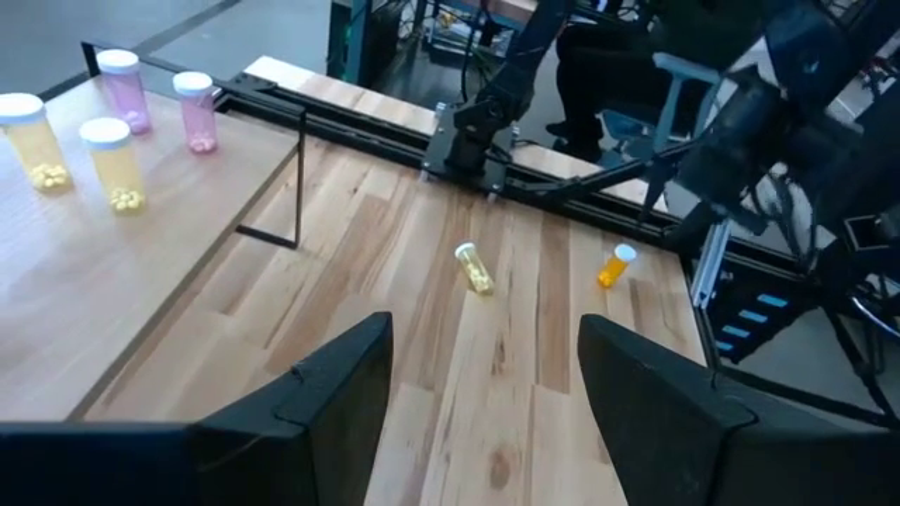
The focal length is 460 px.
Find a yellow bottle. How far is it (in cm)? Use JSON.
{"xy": [476, 271], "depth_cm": 55.6}
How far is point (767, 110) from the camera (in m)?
0.474
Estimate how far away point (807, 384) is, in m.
1.670
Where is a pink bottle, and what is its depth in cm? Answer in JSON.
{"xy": [117, 62], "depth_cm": 34.0}
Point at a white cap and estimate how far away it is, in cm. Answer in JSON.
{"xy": [104, 132], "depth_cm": 28.5}
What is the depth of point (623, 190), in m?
0.786
